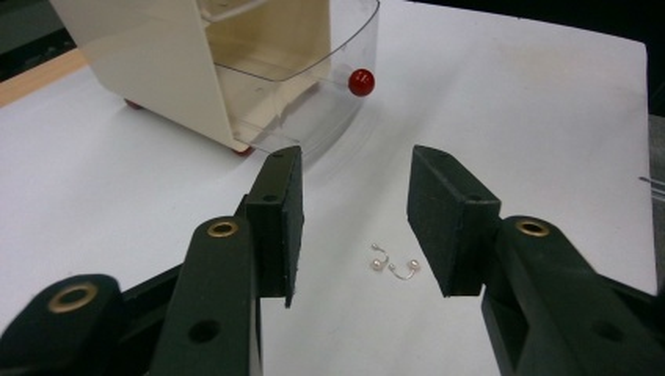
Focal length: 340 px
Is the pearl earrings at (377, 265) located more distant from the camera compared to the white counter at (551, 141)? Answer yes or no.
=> No.
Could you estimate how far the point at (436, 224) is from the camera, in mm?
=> About 89 mm from the camera.
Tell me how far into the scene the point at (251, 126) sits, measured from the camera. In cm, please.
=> That's 21.0 cm.
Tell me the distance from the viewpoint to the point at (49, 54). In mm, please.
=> Approximately 1677 mm.
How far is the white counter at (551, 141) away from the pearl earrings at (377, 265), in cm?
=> Approximately 17.2 cm.
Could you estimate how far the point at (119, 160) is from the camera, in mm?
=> 258 mm.
